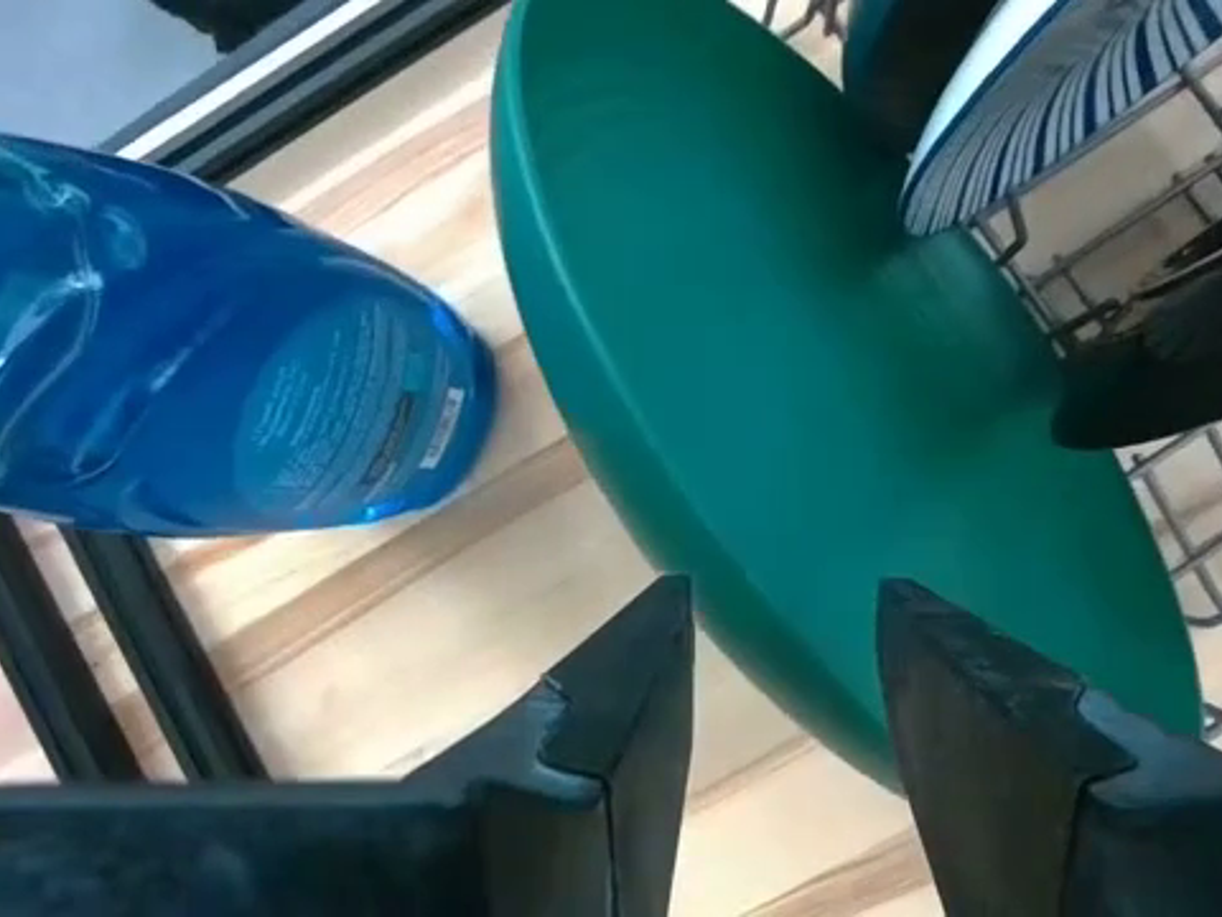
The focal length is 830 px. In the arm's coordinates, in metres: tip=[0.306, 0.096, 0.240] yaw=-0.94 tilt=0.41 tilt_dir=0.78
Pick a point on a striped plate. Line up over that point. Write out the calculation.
Striped plate: at (996, 118)
Where the gripper would land: (787, 600)
Error right in the picture ≈ 0.054 m
Error up in the picture ≈ 0.110 m
Picture right, in the arm's axes = (cos(yaw), sin(yaw)) = (cos(-0.94), sin(-0.94)) = (0.590, -0.808)
Picture up, in the arm's axes = (-sin(yaw), cos(yaw)) = (0.808, 0.590)
Move = error right * picture right + error up * picture up = 0.054 * (0.590, -0.808) + 0.110 * (0.808, 0.590) = (0.121, 0.021) m
Target = tip + move = (0.306, 0.096) + (0.121, 0.021) = (0.427, 0.117) m
Length of the move = sqrt(0.121^2 + 0.021^2) = 0.123 m
Already lined up (within 0.02 m)? 0.123 >= 0.02, so no
